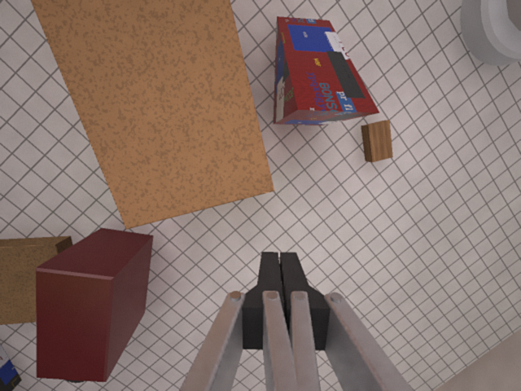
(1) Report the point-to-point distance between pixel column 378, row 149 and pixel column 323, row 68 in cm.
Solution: 9.6
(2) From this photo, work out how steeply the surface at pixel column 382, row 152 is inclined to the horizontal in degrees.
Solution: 0
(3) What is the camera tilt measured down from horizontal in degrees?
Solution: 76
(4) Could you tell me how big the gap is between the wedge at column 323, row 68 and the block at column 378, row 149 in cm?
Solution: 3.7
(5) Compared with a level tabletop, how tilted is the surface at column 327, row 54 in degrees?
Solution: 47
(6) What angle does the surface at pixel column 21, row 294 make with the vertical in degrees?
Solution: 90
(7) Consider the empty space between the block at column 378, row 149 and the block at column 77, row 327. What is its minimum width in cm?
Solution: 21.0
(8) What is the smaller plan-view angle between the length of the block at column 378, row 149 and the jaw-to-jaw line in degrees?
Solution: 76
